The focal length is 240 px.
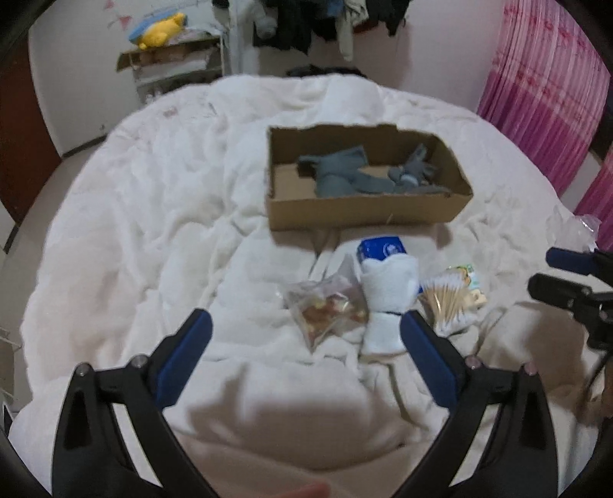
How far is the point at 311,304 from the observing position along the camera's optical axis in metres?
0.210

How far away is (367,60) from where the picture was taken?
1523 mm

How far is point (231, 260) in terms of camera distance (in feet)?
0.920

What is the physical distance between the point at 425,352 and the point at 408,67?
2498mm

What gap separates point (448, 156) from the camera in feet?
0.906

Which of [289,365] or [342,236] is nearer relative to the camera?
[289,365]

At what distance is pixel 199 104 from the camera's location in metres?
0.548

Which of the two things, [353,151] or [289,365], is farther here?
[353,151]

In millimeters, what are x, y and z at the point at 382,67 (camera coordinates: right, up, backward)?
(727, 1671, -1583)

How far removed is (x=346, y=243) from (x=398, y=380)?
0.166 meters

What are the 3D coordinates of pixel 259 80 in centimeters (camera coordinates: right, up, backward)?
(-12.7, 48.9, -54.0)

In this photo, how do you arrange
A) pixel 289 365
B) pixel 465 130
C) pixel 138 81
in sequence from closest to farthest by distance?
pixel 289 365 < pixel 465 130 < pixel 138 81

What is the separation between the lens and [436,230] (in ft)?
1.010

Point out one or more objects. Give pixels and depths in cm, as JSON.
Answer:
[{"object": "white fluffy blanket", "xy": [153, 192], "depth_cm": 35.5}]

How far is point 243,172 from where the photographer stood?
0.336 metres

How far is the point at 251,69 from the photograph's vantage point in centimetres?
153.3

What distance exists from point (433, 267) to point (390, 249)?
0.290 feet

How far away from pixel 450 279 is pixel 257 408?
25.3 cm
